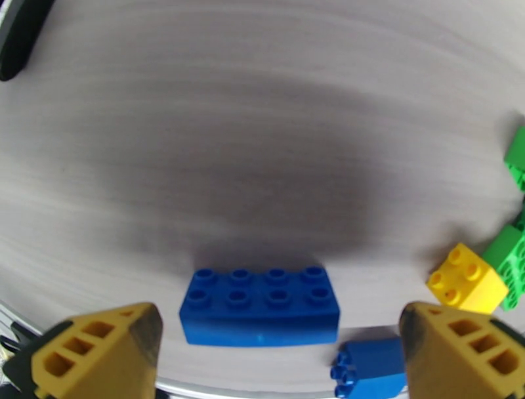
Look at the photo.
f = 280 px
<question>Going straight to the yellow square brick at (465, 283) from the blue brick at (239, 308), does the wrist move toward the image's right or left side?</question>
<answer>right</answer>
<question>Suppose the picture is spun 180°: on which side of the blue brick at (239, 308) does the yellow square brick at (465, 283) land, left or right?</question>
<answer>left</answer>
